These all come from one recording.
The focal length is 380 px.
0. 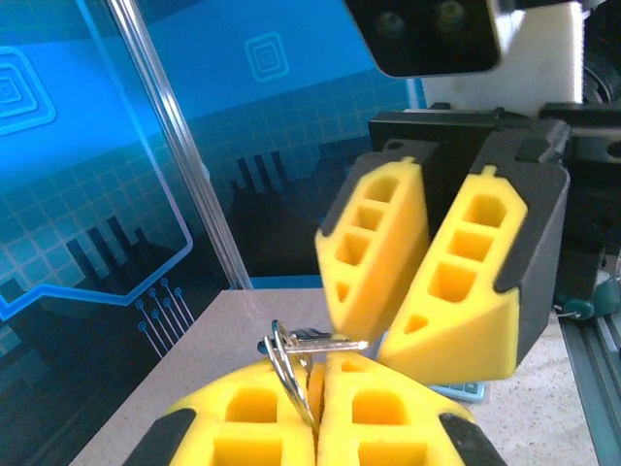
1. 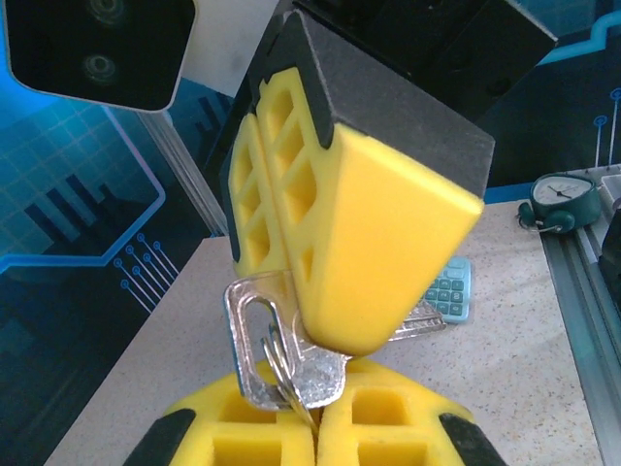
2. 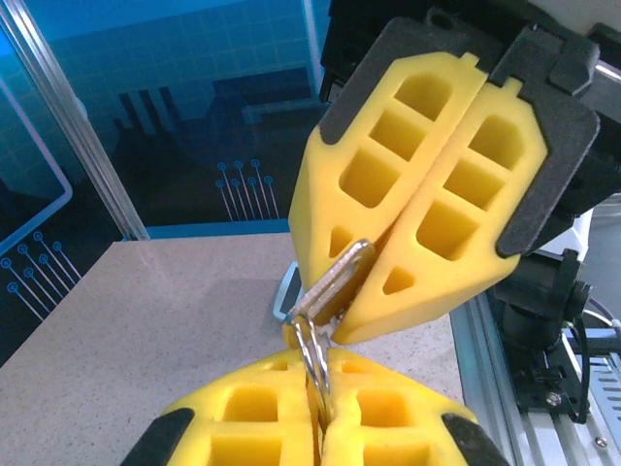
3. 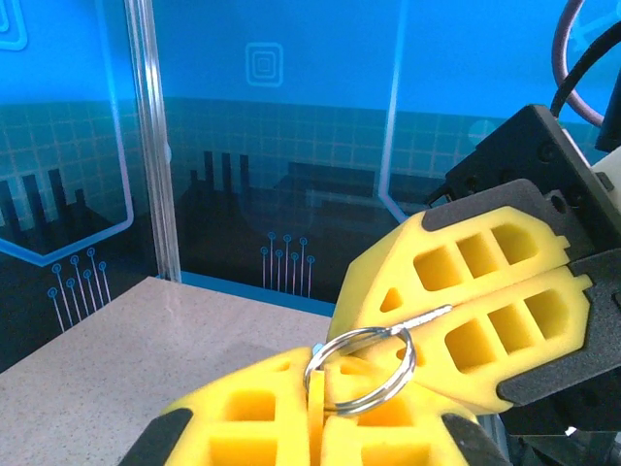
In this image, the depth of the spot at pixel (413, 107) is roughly 0.64m.
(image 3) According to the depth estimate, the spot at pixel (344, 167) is 0.72m from the camera.
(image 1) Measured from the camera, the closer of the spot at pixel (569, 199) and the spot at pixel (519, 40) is the spot at pixel (519, 40).
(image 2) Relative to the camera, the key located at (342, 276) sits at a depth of 0.07m.
